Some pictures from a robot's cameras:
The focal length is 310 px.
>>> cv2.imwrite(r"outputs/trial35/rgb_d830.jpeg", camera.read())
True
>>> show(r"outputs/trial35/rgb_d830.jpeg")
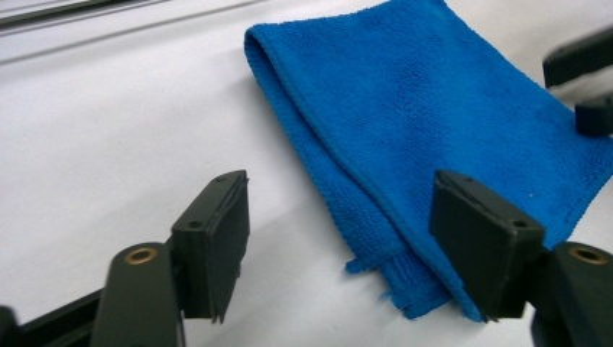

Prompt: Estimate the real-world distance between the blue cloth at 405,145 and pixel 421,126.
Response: approx. 1.6 cm

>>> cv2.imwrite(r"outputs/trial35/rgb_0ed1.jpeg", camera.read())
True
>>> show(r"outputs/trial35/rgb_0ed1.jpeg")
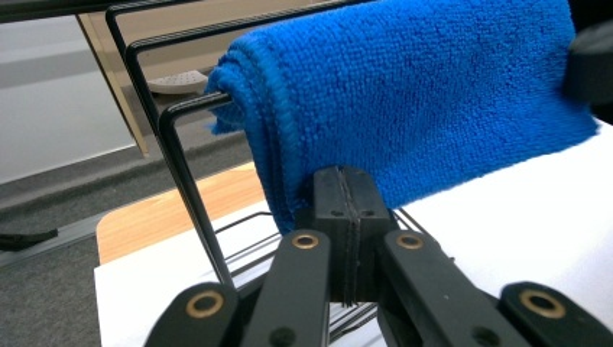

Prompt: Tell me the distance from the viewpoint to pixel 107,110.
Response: approx. 118.7 cm

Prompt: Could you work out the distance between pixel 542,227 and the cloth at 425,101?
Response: approx. 36.8 cm

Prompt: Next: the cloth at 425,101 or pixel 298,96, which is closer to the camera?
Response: pixel 298,96

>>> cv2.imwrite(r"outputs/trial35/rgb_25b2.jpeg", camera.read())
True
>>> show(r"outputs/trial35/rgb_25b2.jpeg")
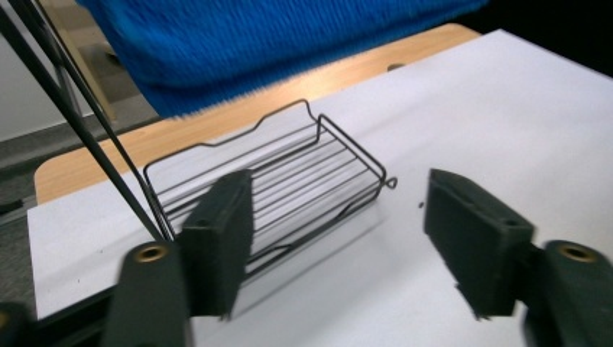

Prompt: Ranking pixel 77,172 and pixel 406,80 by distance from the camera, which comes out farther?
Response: pixel 406,80

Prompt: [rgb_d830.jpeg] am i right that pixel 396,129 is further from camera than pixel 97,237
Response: yep

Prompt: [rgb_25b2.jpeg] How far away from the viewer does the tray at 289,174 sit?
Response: approx. 36.1 cm

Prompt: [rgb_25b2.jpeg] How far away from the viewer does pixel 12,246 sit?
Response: approx. 98.1 cm

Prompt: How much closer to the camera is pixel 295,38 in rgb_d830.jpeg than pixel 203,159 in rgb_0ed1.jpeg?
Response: 123.0 cm

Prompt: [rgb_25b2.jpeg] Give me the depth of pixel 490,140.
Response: approx. 40.9 cm

